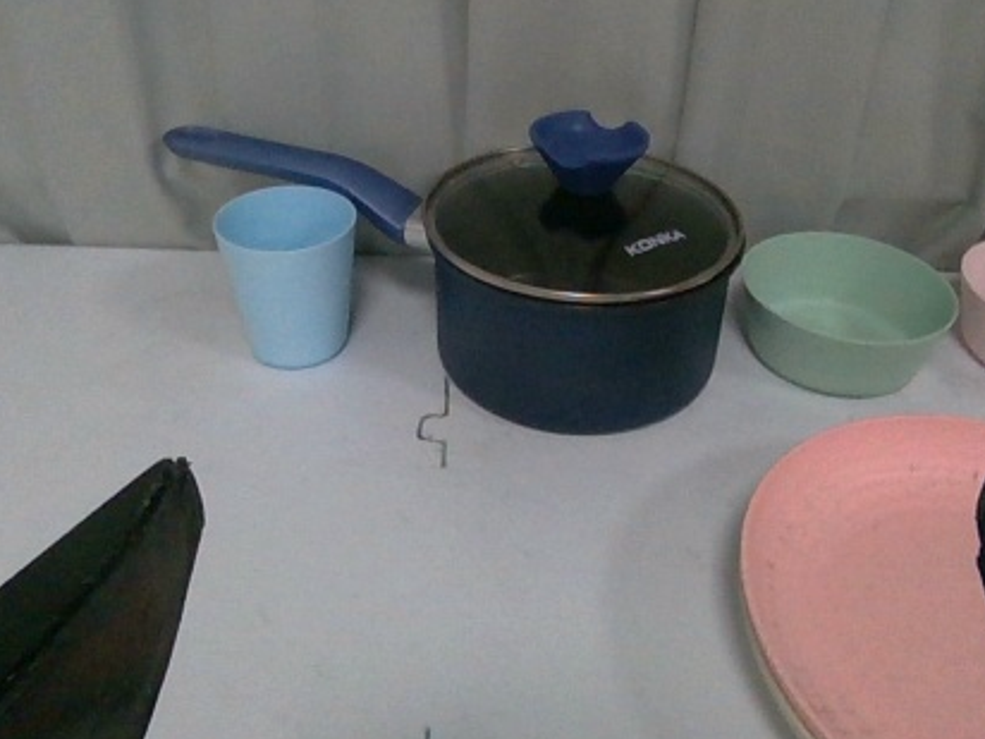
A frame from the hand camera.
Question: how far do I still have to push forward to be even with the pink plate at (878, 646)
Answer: About 17.6 centimetres.

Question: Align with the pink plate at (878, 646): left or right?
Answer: Right, I think.

